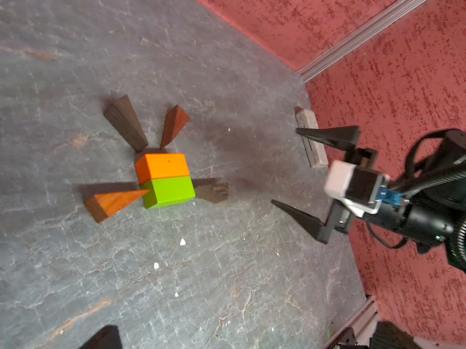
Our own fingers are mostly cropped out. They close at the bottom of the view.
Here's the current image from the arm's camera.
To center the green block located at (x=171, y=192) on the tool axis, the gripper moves 0.097 m left and 0.066 m down.
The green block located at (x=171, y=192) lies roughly 0.262 m from the fingertips.
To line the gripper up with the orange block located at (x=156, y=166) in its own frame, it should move 0.115 m left and 0.036 m down.
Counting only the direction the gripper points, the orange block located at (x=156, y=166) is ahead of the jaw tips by 0.243 m.
